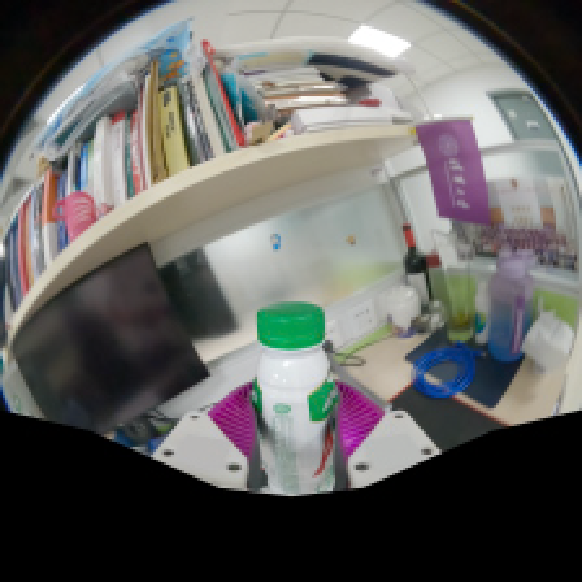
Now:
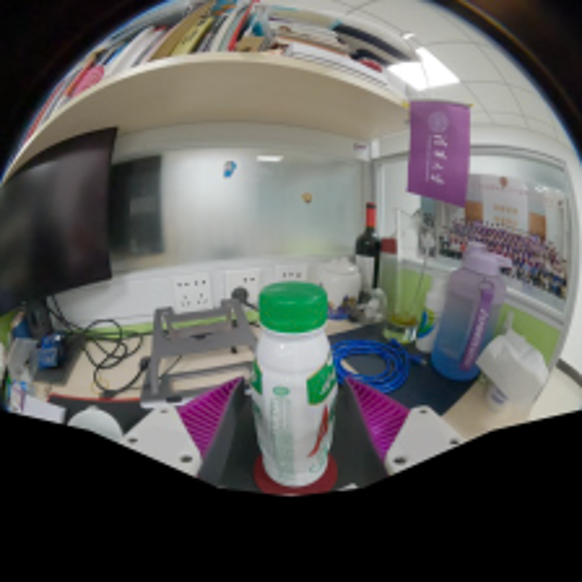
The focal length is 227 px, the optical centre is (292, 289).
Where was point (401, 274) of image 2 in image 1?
[450, 281]
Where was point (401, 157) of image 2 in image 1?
[417, 172]
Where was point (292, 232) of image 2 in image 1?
[349, 276]
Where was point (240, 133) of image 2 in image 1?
[271, 205]
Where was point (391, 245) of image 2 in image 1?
[435, 260]
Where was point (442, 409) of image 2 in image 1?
[501, 390]
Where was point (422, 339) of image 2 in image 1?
[479, 333]
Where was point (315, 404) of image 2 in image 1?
moved
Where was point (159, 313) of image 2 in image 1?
hidden
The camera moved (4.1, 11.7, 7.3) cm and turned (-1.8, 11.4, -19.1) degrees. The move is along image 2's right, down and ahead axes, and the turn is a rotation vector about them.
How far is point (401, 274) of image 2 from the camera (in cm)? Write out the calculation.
In image 1: (450, 281)
Lens distortion: too large to triangulate
Depth: about 45.4 cm
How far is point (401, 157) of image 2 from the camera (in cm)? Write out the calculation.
In image 1: (417, 172)
Lens distortion: too large to triangulate
Depth: about 45.1 cm
